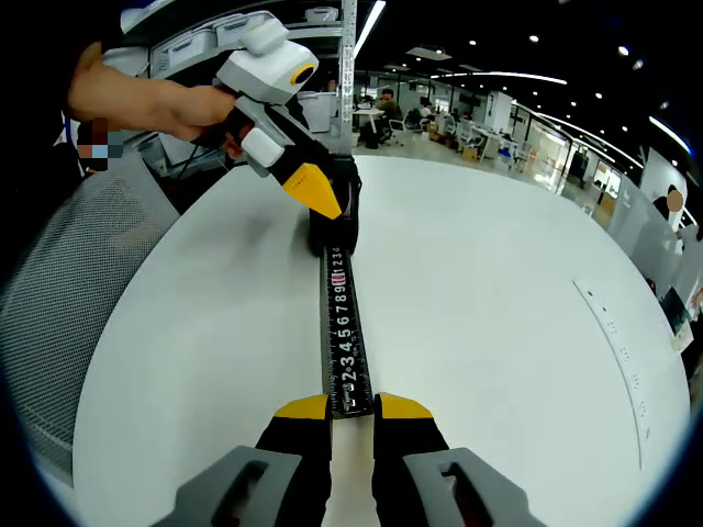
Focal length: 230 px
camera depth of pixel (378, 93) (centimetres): 405.7
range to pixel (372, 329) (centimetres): 16.6
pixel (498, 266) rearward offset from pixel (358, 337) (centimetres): 8.4
